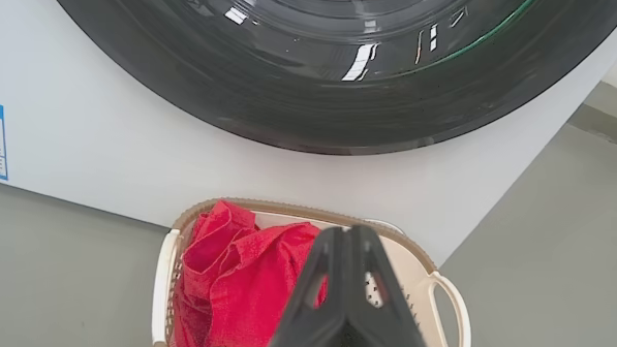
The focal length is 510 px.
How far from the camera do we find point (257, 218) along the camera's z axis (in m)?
0.574

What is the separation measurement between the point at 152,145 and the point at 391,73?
0.278m

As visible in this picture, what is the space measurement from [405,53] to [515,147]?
18.3 cm

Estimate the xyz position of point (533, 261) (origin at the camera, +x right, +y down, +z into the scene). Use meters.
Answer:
(0.438, 0.172, 0.925)

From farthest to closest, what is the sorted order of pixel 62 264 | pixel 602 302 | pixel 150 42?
1. pixel 602 302
2. pixel 62 264
3. pixel 150 42

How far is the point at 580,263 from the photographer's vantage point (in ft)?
3.196

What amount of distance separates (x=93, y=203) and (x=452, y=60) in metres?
0.463

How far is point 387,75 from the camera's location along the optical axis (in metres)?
0.462

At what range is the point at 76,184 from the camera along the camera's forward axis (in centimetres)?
61.9

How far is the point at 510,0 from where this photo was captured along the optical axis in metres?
0.413

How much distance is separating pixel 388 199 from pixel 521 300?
0.404m

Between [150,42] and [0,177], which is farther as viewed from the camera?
[0,177]

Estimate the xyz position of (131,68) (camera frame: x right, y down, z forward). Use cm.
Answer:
(-15.6, -9.3, 46.7)

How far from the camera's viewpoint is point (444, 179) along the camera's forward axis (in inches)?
22.72

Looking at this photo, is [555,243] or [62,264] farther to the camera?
[555,243]

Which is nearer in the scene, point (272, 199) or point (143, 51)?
point (143, 51)

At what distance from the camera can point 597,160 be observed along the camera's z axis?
1394 mm

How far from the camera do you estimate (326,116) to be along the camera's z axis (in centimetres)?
48.0

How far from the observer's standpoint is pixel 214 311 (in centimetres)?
50.6

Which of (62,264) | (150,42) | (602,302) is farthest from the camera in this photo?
(602,302)

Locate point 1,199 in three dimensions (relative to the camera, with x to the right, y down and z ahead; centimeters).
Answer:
(-37.5, 3.4, 64.1)

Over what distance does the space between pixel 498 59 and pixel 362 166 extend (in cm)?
19.7

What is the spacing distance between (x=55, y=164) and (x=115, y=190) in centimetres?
7.1
